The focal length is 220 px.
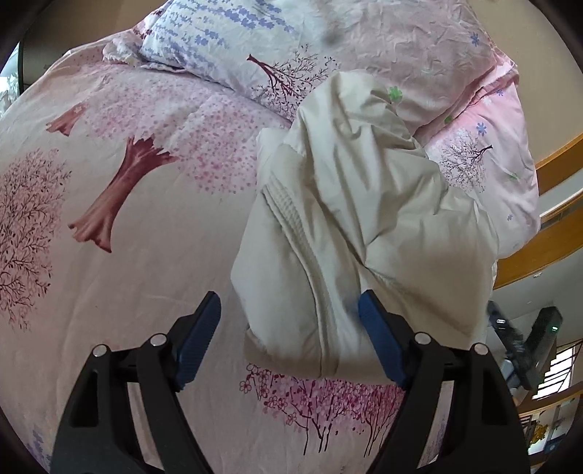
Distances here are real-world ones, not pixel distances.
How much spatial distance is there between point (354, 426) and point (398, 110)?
373 mm

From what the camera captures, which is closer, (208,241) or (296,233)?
(296,233)

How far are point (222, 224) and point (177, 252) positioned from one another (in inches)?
1.69

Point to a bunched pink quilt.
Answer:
(418, 65)

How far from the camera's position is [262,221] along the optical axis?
0.378 ft

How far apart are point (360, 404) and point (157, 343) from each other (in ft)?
0.67

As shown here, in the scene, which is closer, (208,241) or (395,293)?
(395,293)

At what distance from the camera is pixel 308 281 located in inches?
4.25

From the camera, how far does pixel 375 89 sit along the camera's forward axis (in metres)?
0.14

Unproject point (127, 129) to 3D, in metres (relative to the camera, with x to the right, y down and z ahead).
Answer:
(-0.141, -0.094, 0.138)

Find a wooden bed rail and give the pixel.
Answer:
(547, 241)

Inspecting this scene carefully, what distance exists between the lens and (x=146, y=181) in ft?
0.46

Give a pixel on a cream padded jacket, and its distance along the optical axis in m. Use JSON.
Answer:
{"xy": [357, 225], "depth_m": 0.126}

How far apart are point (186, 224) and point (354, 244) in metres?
0.12

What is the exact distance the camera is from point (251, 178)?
199 mm

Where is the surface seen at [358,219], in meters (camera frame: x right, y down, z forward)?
(0.039, -0.011, 0.126)

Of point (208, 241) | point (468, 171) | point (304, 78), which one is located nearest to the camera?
point (208, 241)

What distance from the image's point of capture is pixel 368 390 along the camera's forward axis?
184 millimetres

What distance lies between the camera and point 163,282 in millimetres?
127

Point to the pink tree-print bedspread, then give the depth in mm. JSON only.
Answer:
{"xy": [128, 225], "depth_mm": 122}

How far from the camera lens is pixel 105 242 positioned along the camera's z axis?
0.356ft
